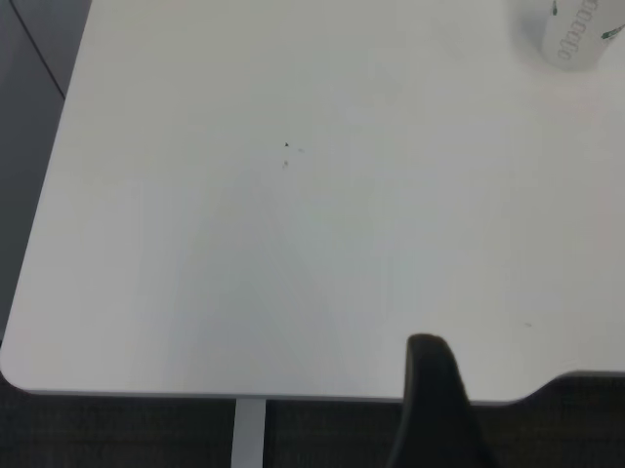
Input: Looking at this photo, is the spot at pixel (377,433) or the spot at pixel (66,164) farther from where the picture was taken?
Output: spot at pixel (377,433)
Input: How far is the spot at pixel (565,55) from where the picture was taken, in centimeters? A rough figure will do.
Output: 58
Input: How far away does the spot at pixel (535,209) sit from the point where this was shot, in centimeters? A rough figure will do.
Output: 53
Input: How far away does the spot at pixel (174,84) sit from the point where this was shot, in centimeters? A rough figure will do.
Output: 59
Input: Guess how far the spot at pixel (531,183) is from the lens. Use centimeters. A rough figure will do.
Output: 54
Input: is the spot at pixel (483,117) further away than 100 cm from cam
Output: no
